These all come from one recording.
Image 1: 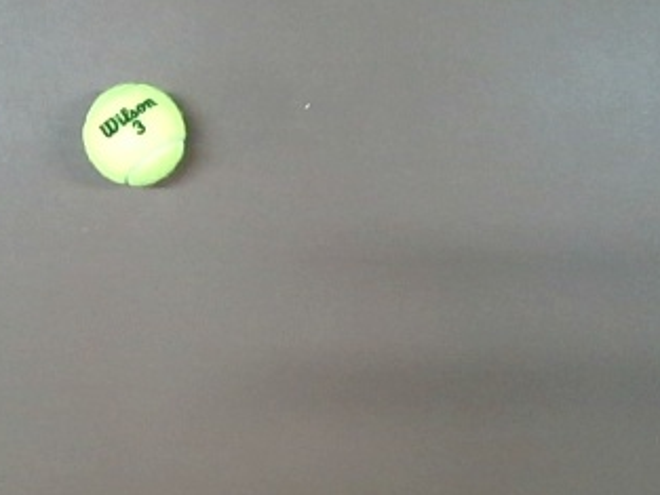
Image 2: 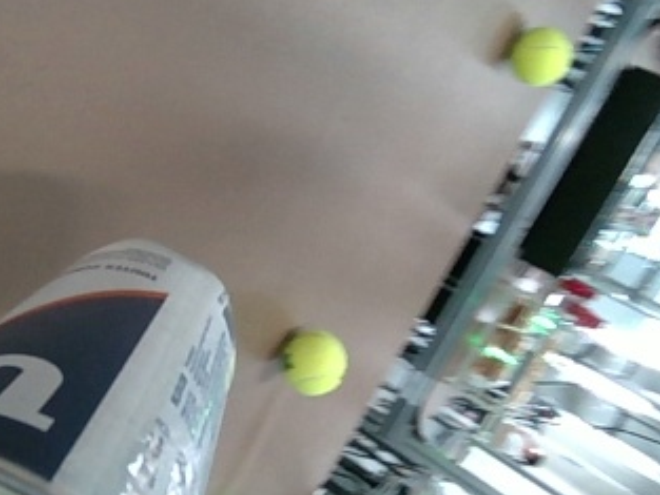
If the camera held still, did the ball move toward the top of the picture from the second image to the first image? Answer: yes
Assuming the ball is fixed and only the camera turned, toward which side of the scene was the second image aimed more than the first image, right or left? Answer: left
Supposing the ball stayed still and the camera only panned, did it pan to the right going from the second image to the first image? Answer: yes
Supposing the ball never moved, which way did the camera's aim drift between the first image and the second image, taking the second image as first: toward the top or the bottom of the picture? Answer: the bottom
